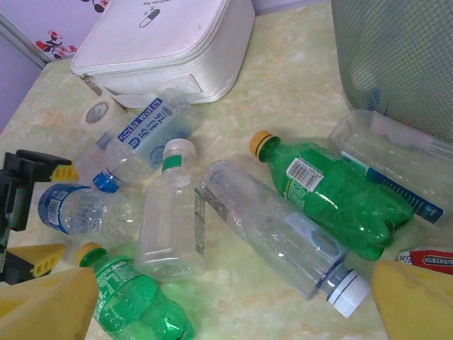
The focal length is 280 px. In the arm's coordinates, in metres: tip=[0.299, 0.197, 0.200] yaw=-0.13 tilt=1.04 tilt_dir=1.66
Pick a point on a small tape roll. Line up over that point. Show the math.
Small tape roll: at (99, 113)
Spot straight below the gripper: (309, 317)
Error right in the image ≈ -0.274 m
Error up in the image ≈ 0.297 m
Image right, in the arm's axes = (cos(yaw), sin(yaw)) = (cos(-0.13), sin(-0.13)) = (0.992, -0.130)
Image up, in the arm's axes = (-sin(yaw), cos(yaw)) = (0.130, 0.992)
Move = error right × image right + error up × image up = -0.274 × (0.992, -0.130) + 0.297 × (0.130, 0.992) = (-0.233, 0.330) m
New position = tip + move = (0.299, 0.197) + (-0.233, 0.330) = (0.066, 0.527) m
Length of the move = √((-0.233)² + 0.330²) = 0.404 m
Already lined up (within 0.02 m)? 0.404 ≥ 0.02, so no
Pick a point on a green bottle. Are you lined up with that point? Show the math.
Green bottle: at (333, 191)
Spot straight below the gripper: (309, 317)
Error right in the image ≈ 0.041 m
Error up in the image ≈ 0.086 m
Image right, in the arm's axes = (cos(yaw), sin(yaw)) = (cos(-0.13), sin(-0.13)) = (0.992, -0.130)
Image up, in the arm's axes = (-sin(yaw), cos(yaw)) = (0.130, 0.992)
Move = error right × image right + error up × image up = 0.041 × (0.992, -0.130) + 0.086 × (0.130, 0.992) = (0.052, 0.080) m
New position = tip + move = (0.299, 0.197) + (0.052, 0.080) = (0.351, 0.277) m
Length of the move = √(0.052² + 0.080²) = 0.095 m
Lined up (within 0.02 m)? 0.095 ≥ 0.02, so no
